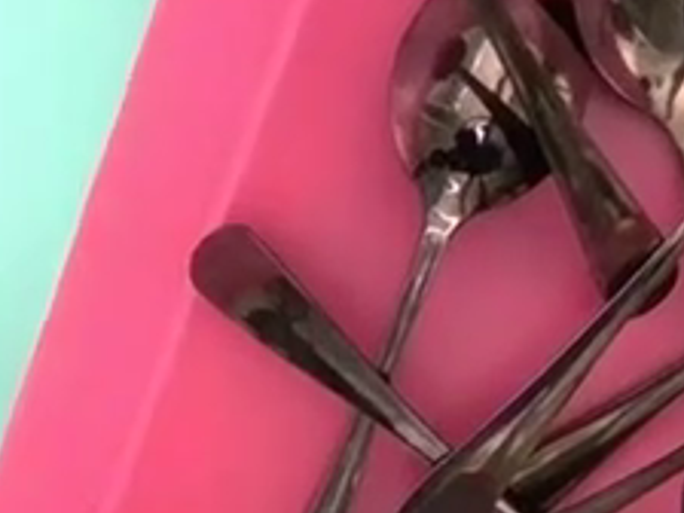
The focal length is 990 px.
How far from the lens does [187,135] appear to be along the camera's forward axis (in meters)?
0.19

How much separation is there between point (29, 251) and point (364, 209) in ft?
0.23

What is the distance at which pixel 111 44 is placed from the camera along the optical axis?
0.21 m

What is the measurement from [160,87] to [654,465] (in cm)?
12.9

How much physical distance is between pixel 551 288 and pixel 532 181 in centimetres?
2.6

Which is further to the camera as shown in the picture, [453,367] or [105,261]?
[453,367]

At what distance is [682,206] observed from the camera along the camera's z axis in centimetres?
20.3

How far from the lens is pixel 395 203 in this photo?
0.695 ft

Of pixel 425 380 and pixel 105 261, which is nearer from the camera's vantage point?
pixel 105 261

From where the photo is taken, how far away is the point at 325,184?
8.37 inches

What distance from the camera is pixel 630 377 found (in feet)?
0.69

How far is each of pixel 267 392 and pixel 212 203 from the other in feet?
0.14

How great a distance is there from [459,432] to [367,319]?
0.03 metres

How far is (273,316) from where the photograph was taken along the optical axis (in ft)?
0.68

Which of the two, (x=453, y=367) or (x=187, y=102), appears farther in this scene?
(x=453, y=367)

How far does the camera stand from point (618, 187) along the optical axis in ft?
0.65

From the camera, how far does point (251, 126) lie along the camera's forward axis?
0.21 meters

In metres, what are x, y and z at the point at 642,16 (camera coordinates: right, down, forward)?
(0.057, -0.046, 0.186)

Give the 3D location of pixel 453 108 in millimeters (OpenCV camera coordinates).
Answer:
(22, -29, 197)

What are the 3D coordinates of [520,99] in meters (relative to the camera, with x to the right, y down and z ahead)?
(0.035, -0.031, 0.194)

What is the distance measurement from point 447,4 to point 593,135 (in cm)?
4.0
